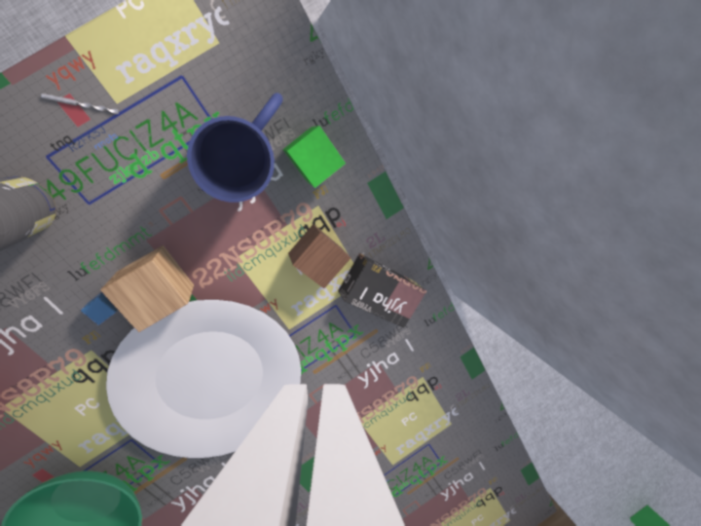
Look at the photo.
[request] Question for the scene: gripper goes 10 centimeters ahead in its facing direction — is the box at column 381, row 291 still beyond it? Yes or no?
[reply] Yes.
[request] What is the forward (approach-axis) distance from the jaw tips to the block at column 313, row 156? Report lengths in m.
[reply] 0.301 meters.
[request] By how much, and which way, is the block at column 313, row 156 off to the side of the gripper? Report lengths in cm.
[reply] Left by 2.9 centimeters.
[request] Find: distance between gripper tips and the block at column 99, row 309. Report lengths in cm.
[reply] 37.1 centimeters.
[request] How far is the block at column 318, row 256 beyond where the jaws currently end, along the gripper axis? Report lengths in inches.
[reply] 11.0 inches.
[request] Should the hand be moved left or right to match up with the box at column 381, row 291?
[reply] Right.
